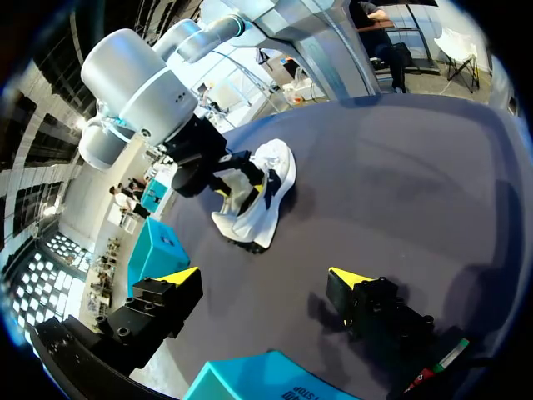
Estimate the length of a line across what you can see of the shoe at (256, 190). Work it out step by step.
Real size ≈ 13.9 cm
Endpoints: (221, 176), (280, 200)
Size in the image = √((280 − 221)² + (200 − 176)²) = 64 px
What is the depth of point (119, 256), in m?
5.70
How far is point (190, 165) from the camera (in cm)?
24.3
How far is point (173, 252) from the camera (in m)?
0.50
